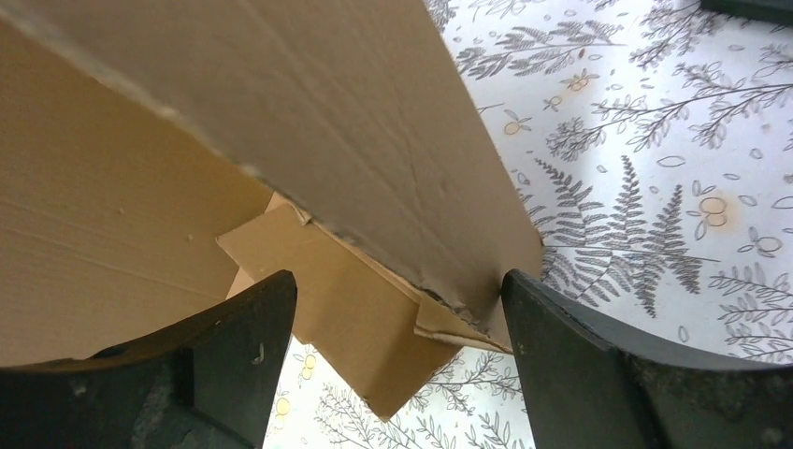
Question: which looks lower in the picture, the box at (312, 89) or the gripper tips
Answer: the gripper tips

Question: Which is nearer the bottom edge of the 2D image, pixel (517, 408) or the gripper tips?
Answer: pixel (517, 408)

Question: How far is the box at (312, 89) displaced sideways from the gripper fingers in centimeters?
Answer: 1.7 centimeters to the left

